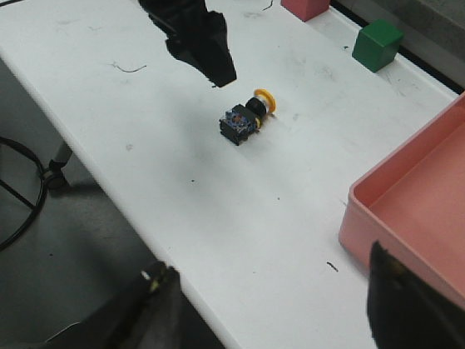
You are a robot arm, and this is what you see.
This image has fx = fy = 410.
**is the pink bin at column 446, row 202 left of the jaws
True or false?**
False.

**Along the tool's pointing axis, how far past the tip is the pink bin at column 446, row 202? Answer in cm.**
35.8 centimetres.

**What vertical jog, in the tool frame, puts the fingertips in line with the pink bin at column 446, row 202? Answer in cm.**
Down 13.4 centimetres.

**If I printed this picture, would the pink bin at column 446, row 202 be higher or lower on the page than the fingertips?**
Higher.

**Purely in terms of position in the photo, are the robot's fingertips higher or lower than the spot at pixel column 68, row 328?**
Higher.

